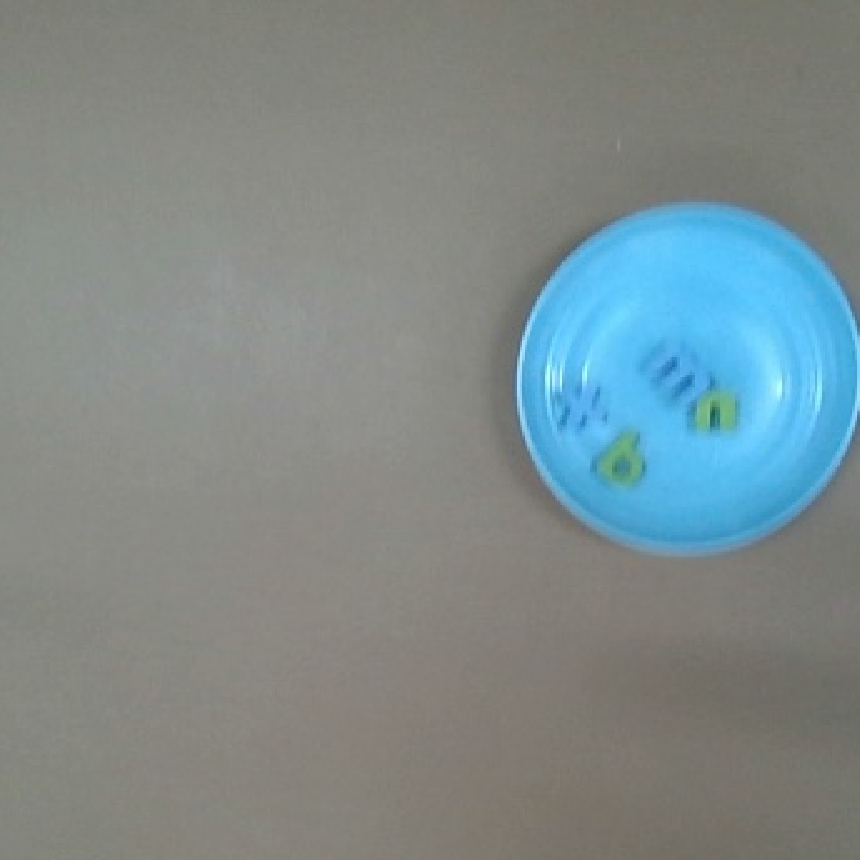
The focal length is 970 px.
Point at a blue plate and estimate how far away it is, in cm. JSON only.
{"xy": [691, 346], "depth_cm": 58.2}
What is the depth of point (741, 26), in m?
0.560
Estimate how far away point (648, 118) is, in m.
0.571
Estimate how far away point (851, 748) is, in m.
0.613
